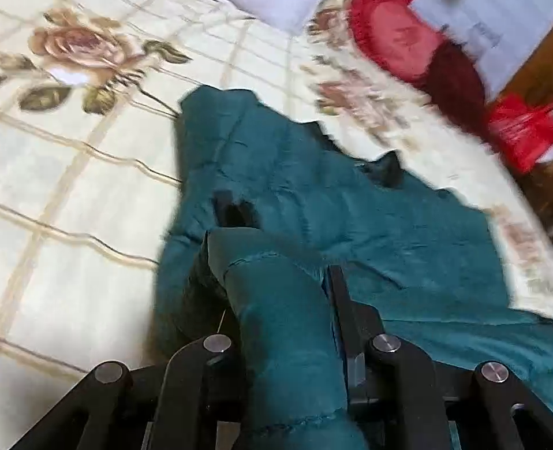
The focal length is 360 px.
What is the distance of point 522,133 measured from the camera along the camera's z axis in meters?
1.236

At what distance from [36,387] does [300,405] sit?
18.7 cm

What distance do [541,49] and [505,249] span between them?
126.3 centimetres

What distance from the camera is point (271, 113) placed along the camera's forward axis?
0.368 m

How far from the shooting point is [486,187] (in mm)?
792

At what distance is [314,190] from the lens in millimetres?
288

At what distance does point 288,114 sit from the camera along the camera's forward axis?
505 mm

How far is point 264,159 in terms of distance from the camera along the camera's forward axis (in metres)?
0.318

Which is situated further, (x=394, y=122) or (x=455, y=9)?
(x=455, y=9)

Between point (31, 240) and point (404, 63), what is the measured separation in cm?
125.2

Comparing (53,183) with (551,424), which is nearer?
(551,424)

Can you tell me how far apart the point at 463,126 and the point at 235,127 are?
45.95 inches

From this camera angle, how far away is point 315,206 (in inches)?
10.86

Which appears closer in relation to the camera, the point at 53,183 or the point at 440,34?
the point at 53,183

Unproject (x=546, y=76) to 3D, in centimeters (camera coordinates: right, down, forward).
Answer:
(130.8, -69.2, 124.2)

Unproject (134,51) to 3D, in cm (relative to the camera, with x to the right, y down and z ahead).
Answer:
(-19.8, -23.2, 41.8)

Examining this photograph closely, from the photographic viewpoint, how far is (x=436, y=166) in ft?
2.239

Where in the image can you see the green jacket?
(361, 242)
